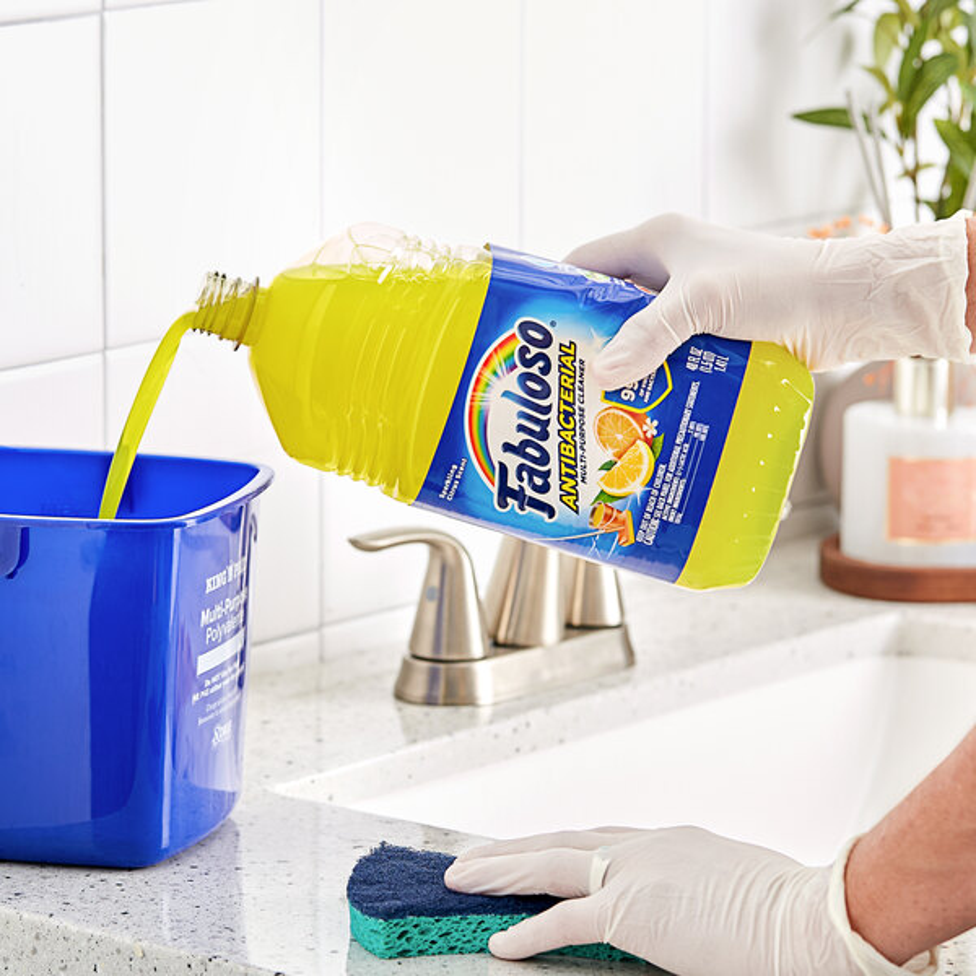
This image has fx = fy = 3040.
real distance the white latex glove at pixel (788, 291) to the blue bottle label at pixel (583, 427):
0.12 m
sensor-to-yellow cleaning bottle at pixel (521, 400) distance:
1.37 m
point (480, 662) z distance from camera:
1.67 m
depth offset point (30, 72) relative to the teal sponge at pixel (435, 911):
0.21 m
